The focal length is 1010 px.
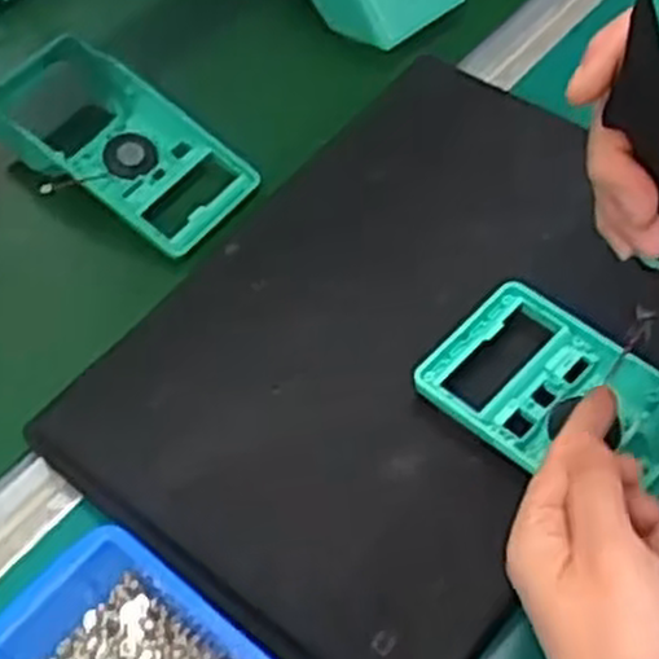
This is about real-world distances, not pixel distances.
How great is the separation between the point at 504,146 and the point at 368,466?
229 millimetres

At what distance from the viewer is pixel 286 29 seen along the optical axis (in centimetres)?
73.6

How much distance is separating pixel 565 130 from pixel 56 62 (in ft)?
1.125

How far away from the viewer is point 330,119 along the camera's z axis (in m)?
0.696

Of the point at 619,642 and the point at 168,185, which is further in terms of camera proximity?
the point at 168,185

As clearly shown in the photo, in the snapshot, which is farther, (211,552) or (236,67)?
(236,67)

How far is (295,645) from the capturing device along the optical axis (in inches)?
17.57

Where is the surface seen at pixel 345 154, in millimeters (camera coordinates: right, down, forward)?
(10, -107, 620)

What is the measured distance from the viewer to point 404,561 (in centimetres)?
46.5

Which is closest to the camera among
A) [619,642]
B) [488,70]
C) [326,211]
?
[619,642]

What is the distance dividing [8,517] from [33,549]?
2.6 centimetres

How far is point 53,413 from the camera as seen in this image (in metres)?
0.532

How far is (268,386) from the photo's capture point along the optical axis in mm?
531

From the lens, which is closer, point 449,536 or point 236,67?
point 449,536

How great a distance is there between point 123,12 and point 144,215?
0.236 m

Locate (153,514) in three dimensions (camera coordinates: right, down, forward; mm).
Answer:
(-86, 91, 492)

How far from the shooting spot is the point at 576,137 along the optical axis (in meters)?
0.599

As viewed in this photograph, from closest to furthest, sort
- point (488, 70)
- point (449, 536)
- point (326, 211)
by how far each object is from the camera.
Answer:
point (449, 536)
point (326, 211)
point (488, 70)

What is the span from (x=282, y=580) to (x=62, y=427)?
146 mm

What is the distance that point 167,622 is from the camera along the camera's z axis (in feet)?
1.548

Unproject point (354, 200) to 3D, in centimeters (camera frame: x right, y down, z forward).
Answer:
(1.5, -7.8, 60.9)

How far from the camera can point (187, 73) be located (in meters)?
0.724

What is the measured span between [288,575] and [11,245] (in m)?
0.317
